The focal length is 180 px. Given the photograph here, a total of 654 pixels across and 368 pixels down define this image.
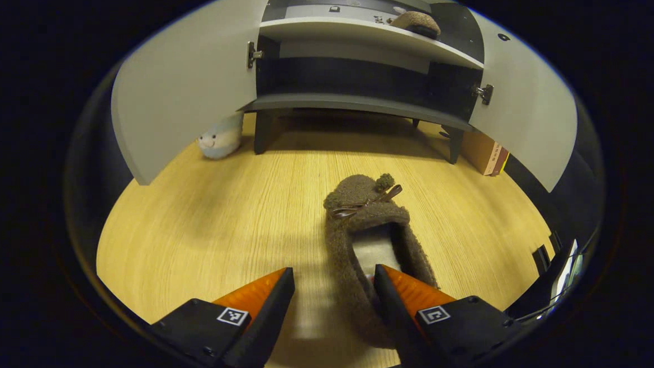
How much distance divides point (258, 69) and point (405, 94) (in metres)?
0.40

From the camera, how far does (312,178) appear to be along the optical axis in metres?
0.32

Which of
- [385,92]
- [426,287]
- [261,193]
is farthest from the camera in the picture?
[385,92]

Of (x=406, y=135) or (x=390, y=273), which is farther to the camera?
(x=406, y=135)

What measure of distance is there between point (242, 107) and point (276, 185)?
0.553ft

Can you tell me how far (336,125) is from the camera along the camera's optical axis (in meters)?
0.52

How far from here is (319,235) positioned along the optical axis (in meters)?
0.23

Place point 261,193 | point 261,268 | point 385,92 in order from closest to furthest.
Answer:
point 261,268 < point 261,193 < point 385,92

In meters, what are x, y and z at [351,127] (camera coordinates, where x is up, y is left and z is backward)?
(0.193, -0.072, -0.512)

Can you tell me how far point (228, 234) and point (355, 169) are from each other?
0.27 metres

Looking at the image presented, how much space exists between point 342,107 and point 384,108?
0.08 meters

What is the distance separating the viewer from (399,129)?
54.3 cm

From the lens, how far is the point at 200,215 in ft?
0.78

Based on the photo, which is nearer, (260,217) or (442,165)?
(260,217)

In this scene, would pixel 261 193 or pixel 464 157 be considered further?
pixel 464 157

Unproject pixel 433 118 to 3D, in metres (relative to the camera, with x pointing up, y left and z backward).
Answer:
(0.155, -0.216, -0.297)

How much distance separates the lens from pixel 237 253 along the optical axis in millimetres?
198

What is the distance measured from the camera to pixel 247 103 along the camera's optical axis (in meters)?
0.26

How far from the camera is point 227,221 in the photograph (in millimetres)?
236

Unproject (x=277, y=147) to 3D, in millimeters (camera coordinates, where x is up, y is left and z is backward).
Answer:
(99, 118, -406)

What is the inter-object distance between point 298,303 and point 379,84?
1.976ft

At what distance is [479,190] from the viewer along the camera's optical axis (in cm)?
32.6

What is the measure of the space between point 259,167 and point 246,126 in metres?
0.26
